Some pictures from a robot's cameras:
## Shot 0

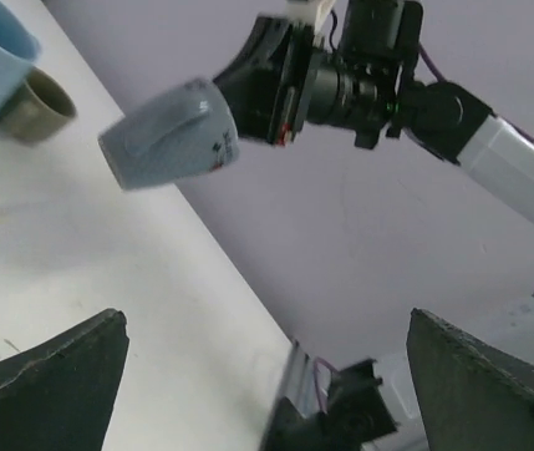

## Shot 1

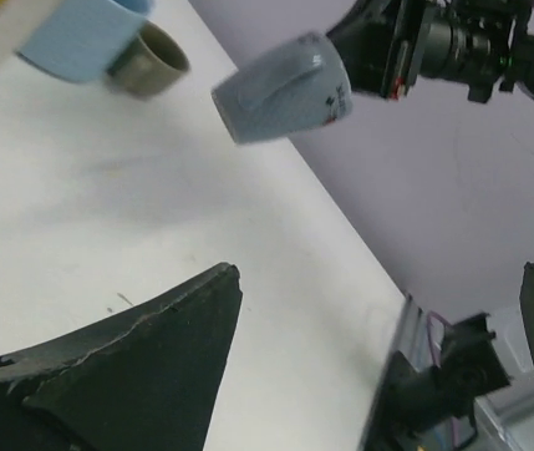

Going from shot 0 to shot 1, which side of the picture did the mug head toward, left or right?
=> right
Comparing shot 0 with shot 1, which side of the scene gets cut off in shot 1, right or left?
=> right
